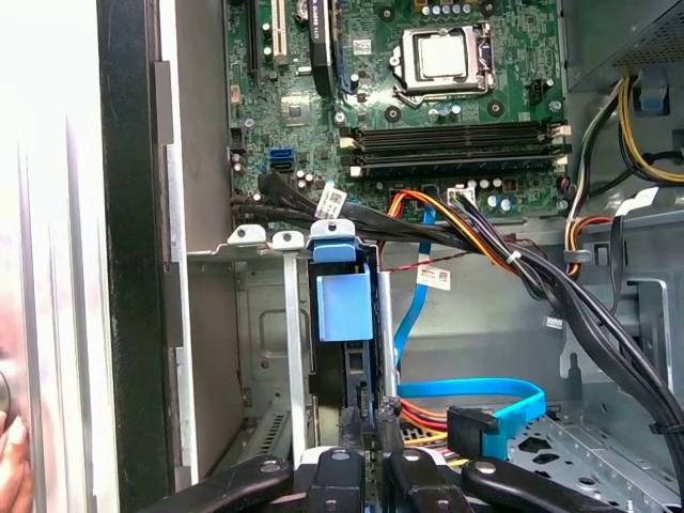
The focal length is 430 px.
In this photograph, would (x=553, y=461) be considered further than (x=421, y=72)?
No

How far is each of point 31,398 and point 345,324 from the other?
1.006ft

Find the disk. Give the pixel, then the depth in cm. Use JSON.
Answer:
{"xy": [344, 306], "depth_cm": 16.7}

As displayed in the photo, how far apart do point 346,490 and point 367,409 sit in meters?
0.079

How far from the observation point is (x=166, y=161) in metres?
0.158

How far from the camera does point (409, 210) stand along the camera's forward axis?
0.994ft

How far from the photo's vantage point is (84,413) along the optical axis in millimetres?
331

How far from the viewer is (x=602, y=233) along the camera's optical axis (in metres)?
0.260

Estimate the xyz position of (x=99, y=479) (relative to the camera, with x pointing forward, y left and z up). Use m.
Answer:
(0.332, 0.191, -0.172)

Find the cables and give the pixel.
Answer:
[471,230]

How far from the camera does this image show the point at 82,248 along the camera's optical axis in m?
0.331

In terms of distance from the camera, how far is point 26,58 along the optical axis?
334mm

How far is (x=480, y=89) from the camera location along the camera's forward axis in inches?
12.02

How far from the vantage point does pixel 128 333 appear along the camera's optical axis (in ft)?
0.497

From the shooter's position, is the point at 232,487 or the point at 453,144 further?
the point at 453,144

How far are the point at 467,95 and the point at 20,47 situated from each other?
0.352 m

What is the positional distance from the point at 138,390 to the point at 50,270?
241 millimetres

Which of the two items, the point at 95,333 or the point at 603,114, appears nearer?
the point at 603,114

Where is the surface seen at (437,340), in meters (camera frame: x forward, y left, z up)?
(0.324, -0.074, -0.060)
